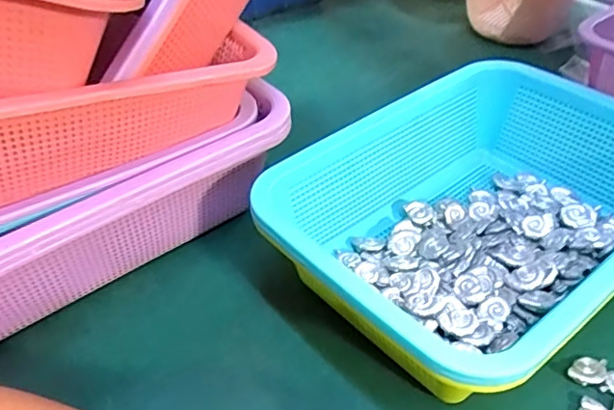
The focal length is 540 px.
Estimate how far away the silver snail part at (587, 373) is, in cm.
32.7
